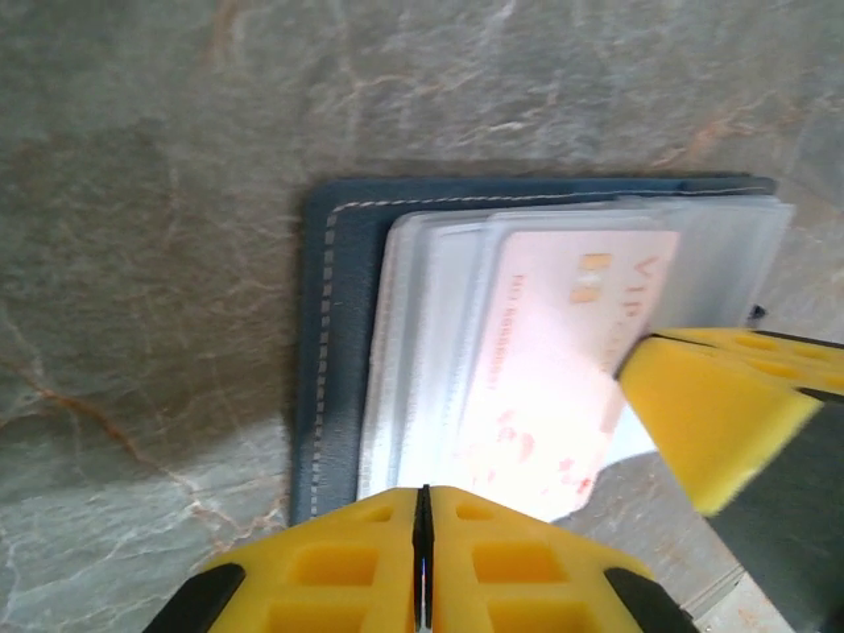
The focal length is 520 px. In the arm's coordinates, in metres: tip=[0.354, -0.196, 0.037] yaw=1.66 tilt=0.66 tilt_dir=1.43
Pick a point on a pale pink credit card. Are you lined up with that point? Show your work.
Pale pink credit card: at (554, 383)
Going straight down, the gripper lands at: (373, 453)
Gap right in the picture ≈ 0.048 m
Gap up in the picture ≈ -0.002 m
Picture right, in the arm's axes = (cos(yaw), sin(yaw)) = (cos(1.66), sin(1.66)) = (-0.089, 0.996)
Picture up, in the arm's axes = (-sin(yaw), cos(yaw)) = (-0.996, -0.089)
Move = gap right × picture right + gap up × picture up = 0.048 × (-0.089, 0.996) + (-0.002) × (-0.996, -0.089) = (-0.002, 0.048) m
Target = tip + move = (0.354, -0.196) + (-0.002, 0.048) = (0.352, -0.148) m
Distance to move = √((-0.002)² + 0.048²) = 0.048 m
Lined up (within 0.02 m)? 0.048 ≥ 0.02, so no
